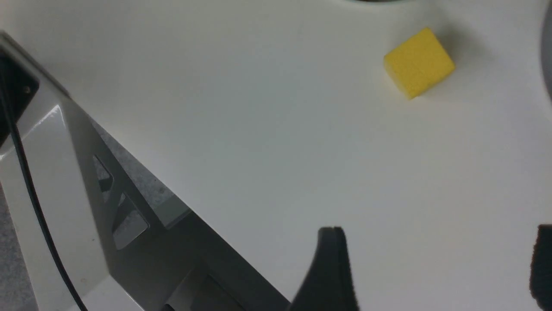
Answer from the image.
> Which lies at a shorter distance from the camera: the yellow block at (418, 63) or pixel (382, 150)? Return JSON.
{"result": "yellow block at (418, 63)"}
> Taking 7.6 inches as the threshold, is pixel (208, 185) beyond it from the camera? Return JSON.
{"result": true}
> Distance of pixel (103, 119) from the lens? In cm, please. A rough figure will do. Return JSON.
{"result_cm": 38}
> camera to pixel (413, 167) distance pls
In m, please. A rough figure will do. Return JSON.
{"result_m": 0.31}
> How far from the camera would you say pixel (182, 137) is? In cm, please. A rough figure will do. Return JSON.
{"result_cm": 36}
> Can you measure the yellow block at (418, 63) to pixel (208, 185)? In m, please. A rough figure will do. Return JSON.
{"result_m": 0.20}
